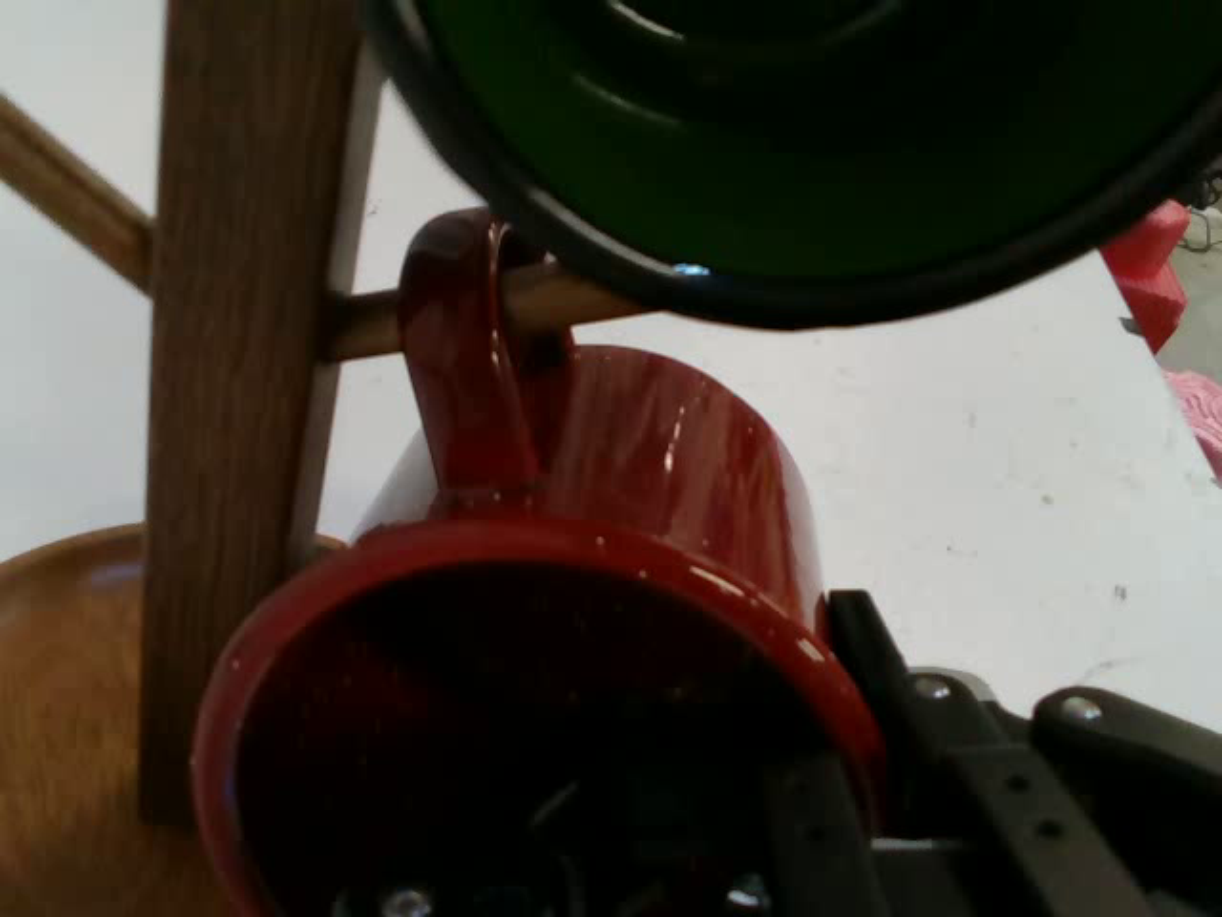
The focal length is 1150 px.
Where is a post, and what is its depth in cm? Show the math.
Pixel: (239, 383)
Endpoints: (150, 406), (309, 414)
Size in the image = sqrt((309 - 150)^2 + (414 - 406)^2) = 159 px
Actual size ≈ 2.3 cm
Depth = focal length * actual size / size in the image = 1150 * 2.3 / 159 = 16.6 cm
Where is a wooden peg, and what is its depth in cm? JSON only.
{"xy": [564, 304], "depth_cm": 14.7}
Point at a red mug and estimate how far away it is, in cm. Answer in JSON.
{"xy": [631, 518], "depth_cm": 13.1}
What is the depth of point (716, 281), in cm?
11.1
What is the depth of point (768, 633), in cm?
12.7
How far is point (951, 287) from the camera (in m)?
0.11
